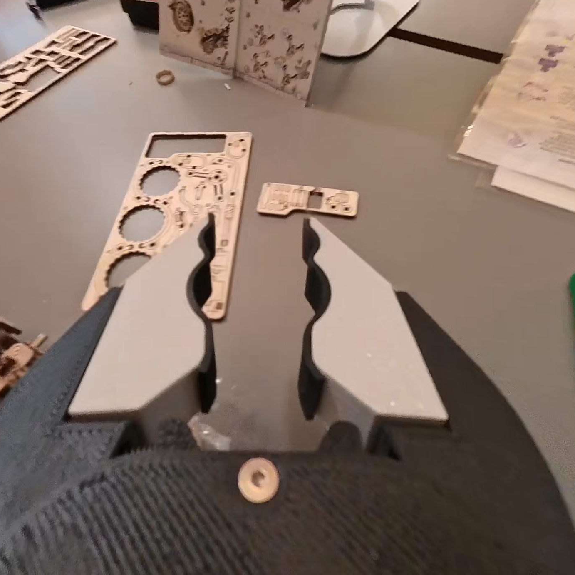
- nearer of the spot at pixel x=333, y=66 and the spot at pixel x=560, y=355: spot at pixel x=560, y=355
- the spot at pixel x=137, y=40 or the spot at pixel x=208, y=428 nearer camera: spot at pixel x=208, y=428
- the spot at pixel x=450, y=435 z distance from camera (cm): 7
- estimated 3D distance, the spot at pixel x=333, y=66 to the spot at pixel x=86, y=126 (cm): 24
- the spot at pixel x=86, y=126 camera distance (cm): 28
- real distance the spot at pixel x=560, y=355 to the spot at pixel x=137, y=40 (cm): 48
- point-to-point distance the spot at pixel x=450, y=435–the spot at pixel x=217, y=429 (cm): 13
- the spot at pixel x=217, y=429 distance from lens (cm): 18
